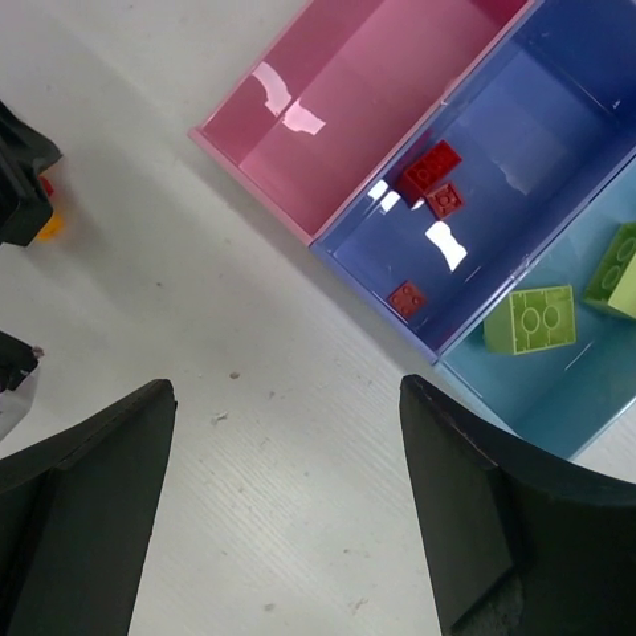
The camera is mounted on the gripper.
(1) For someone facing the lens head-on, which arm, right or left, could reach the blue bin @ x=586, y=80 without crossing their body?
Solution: left
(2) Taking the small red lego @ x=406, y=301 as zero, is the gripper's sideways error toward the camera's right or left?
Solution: left
